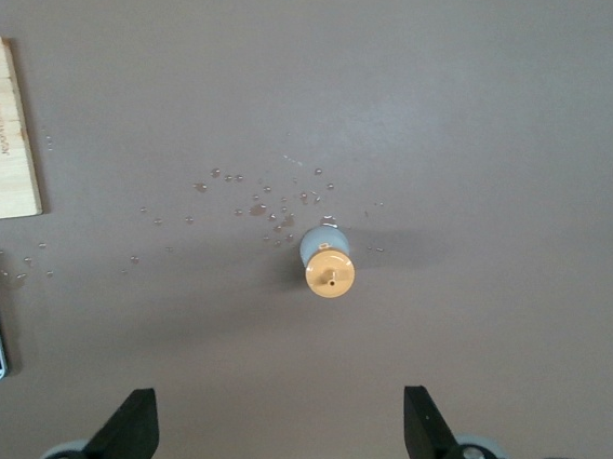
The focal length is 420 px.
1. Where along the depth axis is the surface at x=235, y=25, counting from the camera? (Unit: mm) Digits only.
573
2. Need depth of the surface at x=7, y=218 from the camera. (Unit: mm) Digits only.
603
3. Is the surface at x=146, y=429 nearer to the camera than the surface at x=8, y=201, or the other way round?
surface at x=146, y=429
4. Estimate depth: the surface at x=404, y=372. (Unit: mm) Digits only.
636
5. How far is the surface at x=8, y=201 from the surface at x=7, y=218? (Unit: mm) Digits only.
33
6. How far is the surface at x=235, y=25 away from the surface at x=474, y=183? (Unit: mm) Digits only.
399
